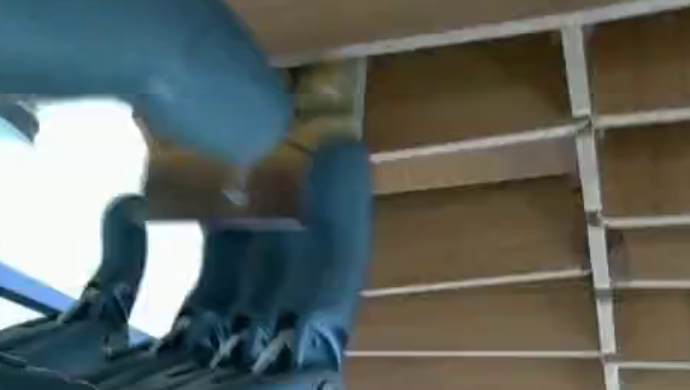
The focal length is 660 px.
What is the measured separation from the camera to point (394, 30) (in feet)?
0.470

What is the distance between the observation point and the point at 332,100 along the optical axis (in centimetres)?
16.2

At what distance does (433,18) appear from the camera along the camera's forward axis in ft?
0.463

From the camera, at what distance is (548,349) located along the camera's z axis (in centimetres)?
20.3

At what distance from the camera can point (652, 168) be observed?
16.5cm

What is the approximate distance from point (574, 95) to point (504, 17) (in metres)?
0.023

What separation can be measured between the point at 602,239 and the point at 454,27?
0.218ft

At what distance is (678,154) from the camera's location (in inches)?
6.49

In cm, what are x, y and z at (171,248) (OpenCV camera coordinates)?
(-12.8, 4.0, 47.0)

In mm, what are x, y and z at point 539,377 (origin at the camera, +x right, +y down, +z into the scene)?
(65, 62, 223)

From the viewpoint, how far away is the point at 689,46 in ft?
0.480

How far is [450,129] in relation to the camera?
15.9 cm

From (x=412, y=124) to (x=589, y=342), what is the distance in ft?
0.294

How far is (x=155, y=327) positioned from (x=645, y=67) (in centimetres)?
60.0

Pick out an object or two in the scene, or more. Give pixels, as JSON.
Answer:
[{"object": "thin brownish card", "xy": [223, 186]}]
